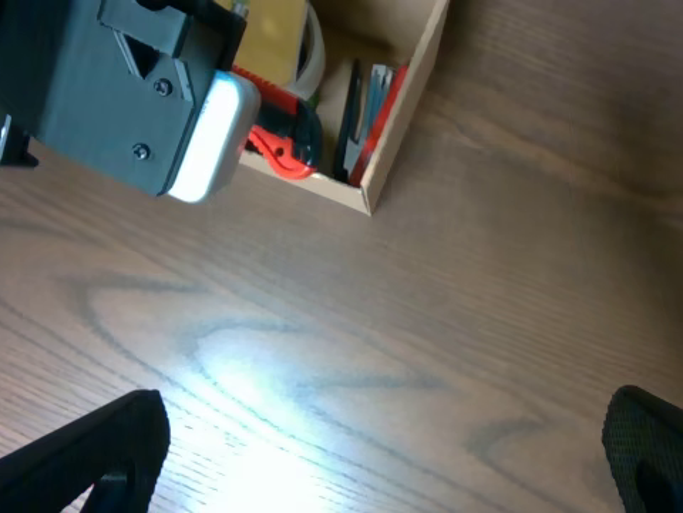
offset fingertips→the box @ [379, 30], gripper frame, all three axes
left 0.005 m; up 0.081 m; forward 0.315 m
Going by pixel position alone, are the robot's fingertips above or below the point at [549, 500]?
above
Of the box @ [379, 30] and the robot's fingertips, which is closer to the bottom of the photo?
the robot's fingertips
